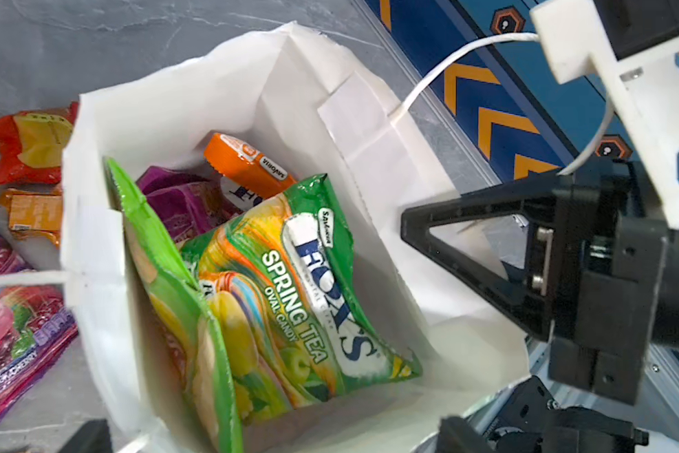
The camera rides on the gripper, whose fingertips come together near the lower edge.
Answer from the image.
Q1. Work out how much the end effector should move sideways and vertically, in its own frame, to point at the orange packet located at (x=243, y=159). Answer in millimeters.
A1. To line the gripper up with the orange packet located at (x=243, y=159) in its own frame, it should move 18 mm to the left and 33 mm down.

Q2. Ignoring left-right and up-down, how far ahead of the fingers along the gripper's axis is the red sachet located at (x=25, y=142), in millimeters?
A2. About 331 mm, forward only.

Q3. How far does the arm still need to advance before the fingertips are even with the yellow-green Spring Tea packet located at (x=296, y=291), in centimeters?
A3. Around 15.0 cm to go.

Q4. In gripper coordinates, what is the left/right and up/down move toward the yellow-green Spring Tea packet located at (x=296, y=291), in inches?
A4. Move the gripper 0.6 in to the right and 3.3 in down.

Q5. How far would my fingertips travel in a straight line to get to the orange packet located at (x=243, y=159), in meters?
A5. That's about 0.212 m.

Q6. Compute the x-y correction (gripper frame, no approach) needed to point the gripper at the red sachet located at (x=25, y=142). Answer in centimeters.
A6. The in-plane displacement from the gripper axis to the red sachet located at (x=25, y=142) amounts to 22.2 cm to the left and 7.0 cm down.

